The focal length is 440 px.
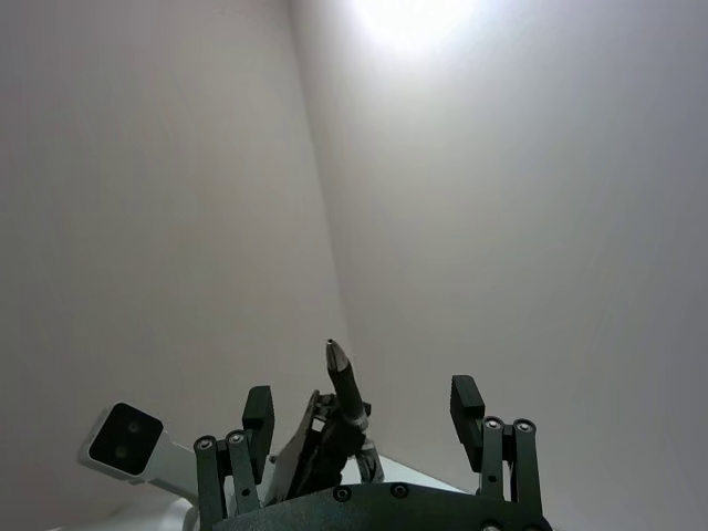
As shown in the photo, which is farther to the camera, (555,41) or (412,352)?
(412,352)

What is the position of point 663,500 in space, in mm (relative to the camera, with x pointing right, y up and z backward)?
(367, -277, -510)

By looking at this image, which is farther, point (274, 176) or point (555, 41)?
point (274, 176)

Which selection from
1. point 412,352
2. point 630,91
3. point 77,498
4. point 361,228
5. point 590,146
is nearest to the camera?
point 630,91

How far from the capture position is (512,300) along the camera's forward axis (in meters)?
0.65

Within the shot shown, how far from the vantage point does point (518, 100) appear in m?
0.59

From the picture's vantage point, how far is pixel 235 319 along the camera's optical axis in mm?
787

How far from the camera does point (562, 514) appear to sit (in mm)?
631

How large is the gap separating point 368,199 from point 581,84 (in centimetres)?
46.5

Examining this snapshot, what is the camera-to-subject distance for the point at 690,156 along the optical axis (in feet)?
1.43

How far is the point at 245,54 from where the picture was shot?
876mm

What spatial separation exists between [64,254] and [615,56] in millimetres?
745

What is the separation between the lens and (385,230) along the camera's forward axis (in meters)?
0.88

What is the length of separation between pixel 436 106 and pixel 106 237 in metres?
0.55

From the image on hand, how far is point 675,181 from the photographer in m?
0.45

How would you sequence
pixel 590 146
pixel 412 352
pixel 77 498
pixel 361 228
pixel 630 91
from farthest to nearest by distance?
pixel 361 228
pixel 412 352
pixel 77 498
pixel 590 146
pixel 630 91

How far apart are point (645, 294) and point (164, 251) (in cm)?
67.9

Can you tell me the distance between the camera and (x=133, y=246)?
2.223 feet

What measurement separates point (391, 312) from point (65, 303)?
57.1 centimetres

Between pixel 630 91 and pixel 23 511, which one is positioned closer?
pixel 630 91

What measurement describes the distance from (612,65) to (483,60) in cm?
18.6

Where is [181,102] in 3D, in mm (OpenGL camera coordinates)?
(-300, 290, -766)

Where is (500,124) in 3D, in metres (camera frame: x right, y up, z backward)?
(0.212, 0.201, -0.616)
